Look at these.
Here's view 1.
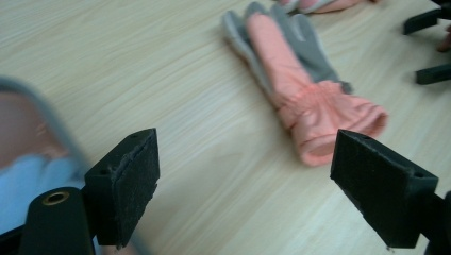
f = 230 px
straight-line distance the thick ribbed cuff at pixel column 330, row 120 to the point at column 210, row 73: 5.5 in
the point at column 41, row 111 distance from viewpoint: 5.1 in
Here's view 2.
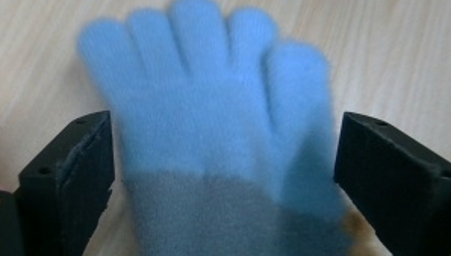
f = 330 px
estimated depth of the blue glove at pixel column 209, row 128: 4.2 in
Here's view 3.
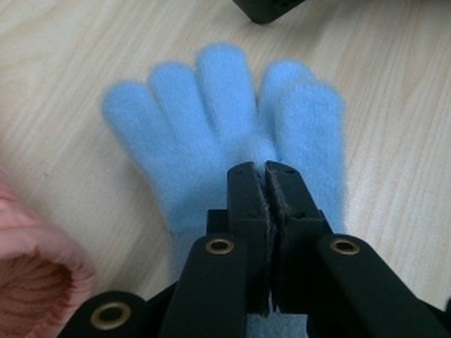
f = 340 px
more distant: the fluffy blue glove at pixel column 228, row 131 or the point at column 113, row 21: the point at column 113, row 21
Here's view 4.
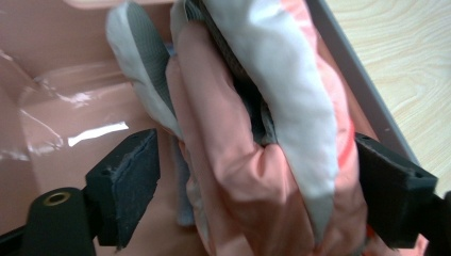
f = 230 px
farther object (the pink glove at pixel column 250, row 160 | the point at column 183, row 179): the point at column 183, row 179
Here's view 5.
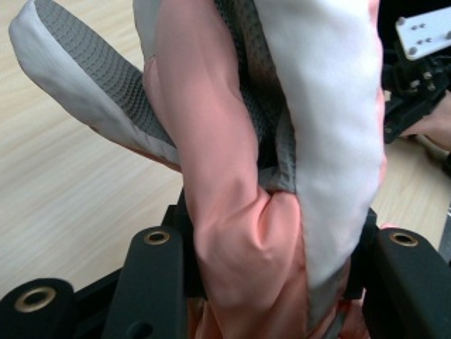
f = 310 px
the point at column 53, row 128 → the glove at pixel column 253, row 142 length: 9.6 in
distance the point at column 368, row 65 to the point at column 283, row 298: 2.2 in
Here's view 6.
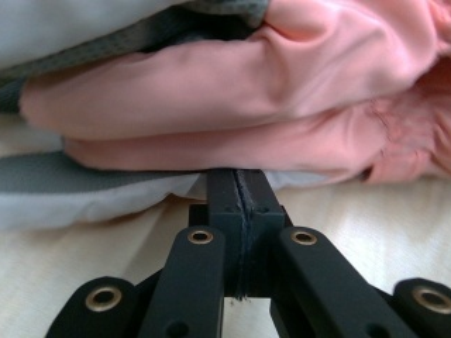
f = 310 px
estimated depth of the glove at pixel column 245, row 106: 3.5 in
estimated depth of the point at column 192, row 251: 2.5 in
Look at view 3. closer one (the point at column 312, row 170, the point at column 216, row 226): the point at column 216, row 226
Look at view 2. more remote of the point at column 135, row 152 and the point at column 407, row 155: the point at column 135, row 152
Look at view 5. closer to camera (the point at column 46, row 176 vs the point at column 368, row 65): the point at column 368, row 65
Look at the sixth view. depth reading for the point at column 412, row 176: 5.4 in
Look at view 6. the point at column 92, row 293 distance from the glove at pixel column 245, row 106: 2.4 in
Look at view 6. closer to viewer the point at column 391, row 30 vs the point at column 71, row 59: the point at column 71, row 59
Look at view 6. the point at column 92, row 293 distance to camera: 2.2 in
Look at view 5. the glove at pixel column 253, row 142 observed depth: 2.9 in
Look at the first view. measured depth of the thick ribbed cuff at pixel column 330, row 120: 7.8 in
